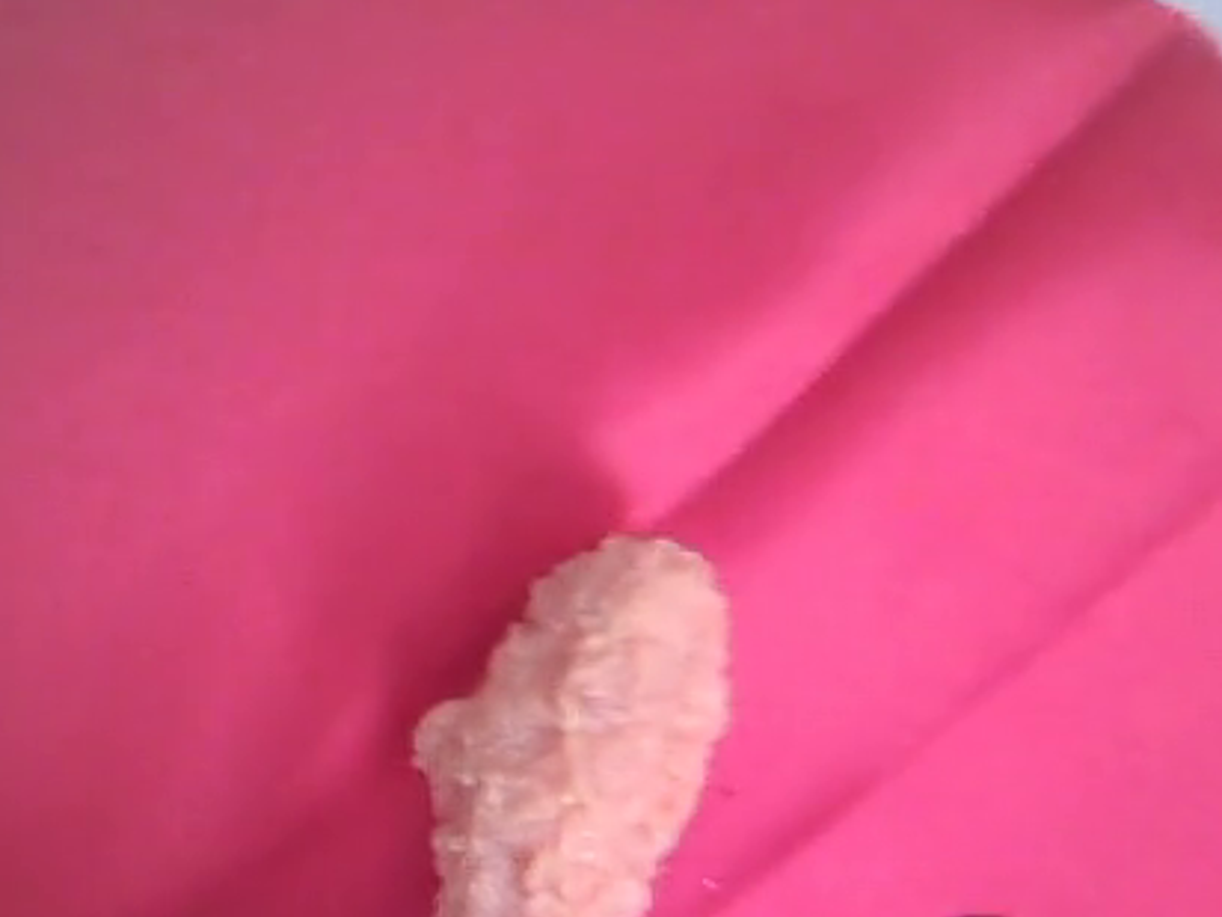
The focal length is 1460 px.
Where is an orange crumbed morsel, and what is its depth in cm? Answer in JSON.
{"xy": [579, 764], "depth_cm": 21.4}
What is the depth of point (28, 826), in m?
0.24
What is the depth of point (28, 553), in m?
0.24
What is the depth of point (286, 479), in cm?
24.3
